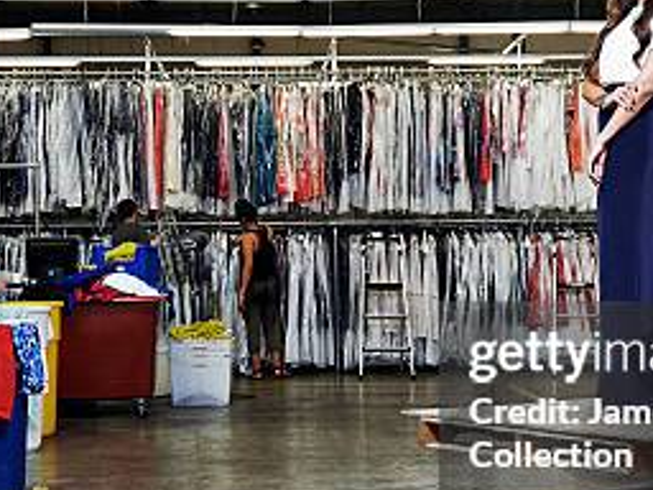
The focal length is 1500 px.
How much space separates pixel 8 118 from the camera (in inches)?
515

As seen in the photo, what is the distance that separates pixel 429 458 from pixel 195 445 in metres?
1.62

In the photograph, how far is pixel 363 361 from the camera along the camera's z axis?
45.7 ft

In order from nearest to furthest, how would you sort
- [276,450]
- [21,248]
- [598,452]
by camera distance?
[598,452]
[276,450]
[21,248]

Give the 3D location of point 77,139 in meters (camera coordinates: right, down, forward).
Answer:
(-2.18, -0.93, 13.15)

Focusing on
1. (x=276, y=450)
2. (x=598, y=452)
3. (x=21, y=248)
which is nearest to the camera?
(x=598, y=452)

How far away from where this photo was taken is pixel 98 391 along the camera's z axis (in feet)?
36.5

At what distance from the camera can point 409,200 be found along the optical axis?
44.4 ft

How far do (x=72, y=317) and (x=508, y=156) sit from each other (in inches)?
177

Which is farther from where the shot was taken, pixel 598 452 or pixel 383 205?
pixel 383 205

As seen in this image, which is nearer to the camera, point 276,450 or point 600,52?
point 600,52

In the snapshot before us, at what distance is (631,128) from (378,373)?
7.96 meters

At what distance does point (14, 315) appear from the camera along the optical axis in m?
8.13

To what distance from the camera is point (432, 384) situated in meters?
13.4

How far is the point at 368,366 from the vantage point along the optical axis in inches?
559

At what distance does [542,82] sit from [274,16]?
14115mm

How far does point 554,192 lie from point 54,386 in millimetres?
5299

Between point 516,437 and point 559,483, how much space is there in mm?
1935

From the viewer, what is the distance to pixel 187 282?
1338 centimetres

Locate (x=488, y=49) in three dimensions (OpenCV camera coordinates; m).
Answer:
(2.69, -3.24, 24.97)

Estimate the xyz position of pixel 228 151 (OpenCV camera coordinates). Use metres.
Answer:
(-0.87, -0.83, 13.34)

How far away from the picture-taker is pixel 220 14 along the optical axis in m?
26.3

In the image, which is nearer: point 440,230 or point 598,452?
point 598,452
